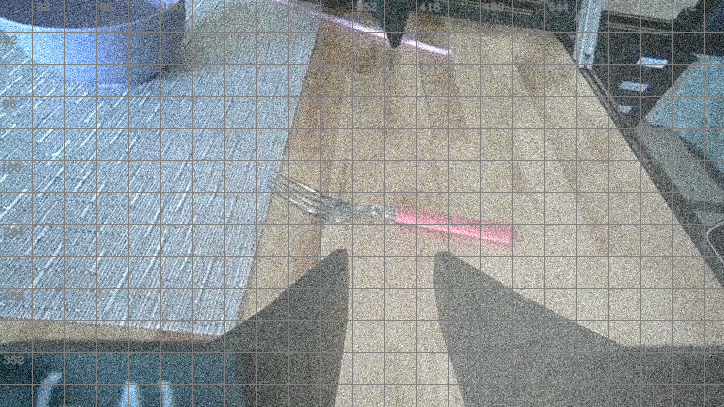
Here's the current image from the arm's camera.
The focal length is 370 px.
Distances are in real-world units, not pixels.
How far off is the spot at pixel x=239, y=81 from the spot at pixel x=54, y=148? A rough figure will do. The direct distance between the spot at pixel x=54, y=148 and the spot at pixel x=239, y=81 works out to 173 mm.
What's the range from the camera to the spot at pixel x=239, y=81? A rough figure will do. Relative to the camera, the spot at pixel x=239, y=81 sits at a depth of 386 mm.
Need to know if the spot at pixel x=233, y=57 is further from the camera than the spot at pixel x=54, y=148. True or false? True
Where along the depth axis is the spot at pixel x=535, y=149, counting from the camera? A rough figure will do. The spot at pixel x=535, y=149 appears at a camera distance of 372 mm.
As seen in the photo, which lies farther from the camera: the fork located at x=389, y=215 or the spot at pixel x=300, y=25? Of the fork located at x=389, y=215 and the spot at pixel x=300, y=25, the one farther from the camera is the spot at pixel x=300, y=25.
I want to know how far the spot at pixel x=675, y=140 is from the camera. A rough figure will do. From where the picture was taken, the spot at pixel x=675, y=140 is about 2118 mm away.
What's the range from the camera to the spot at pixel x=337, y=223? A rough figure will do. The distance between the lens and the spot at pixel x=337, y=223 is 281 mm.
